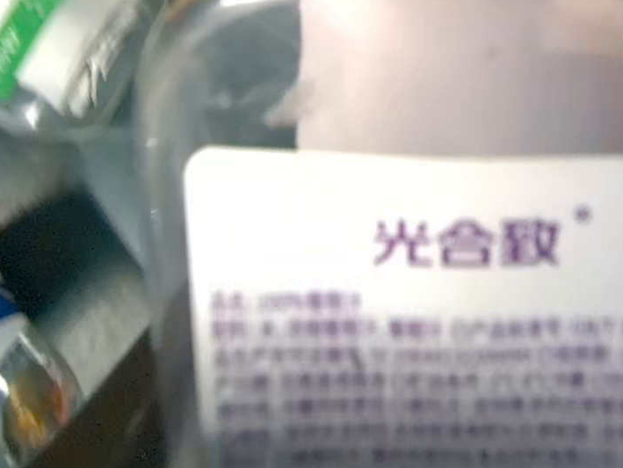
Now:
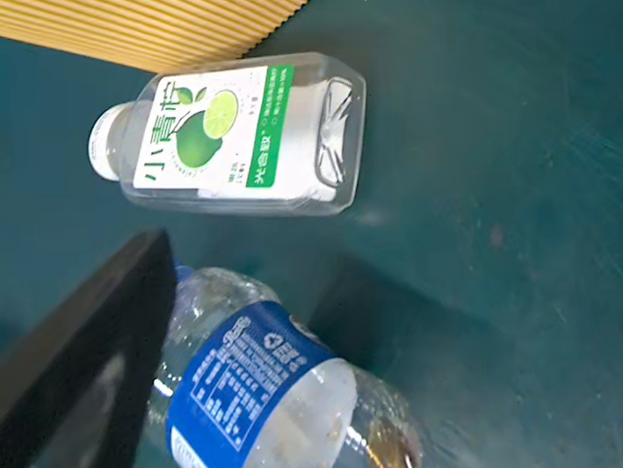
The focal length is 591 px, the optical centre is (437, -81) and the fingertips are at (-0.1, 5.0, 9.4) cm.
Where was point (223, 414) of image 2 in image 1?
out of view
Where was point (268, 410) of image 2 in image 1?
out of view
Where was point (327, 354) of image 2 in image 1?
[0, 311]
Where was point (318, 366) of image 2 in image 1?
out of view
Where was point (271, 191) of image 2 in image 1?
[0, 104]
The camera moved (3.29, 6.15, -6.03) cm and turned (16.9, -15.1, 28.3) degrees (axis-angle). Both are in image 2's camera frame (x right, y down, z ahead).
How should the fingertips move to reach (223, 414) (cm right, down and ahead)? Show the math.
Same point in image 1: out of view, so can't triangulate
Depth ≈ 20.7 cm
Right of the camera ≈ -7.5 cm
Down from the camera ≈ 16.3 cm
Offset = (right, down, depth) − fingertips = (-7.5, 16.3, 20.7) − (-0.1, 5.0, 9.4) = (-7.4, 11.3, 11.3) cm
Would the fingertips close on that exact spot? no
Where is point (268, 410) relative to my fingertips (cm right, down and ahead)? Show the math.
Same point in image 1: out of view, so can't triangulate
Depth ≈ 20.4 cm
Right of the camera ≈ -5.9 cm
Down from the camera ≈ 15.9 cm
Offset = (right, down, depth) − fingertips = (-5.9, 15.9, 20.4) − (-0.1, 5.0, 9.4) = (-5.8, 10.9, 11.0) cm
Would the fingertips close on that exact spot? no
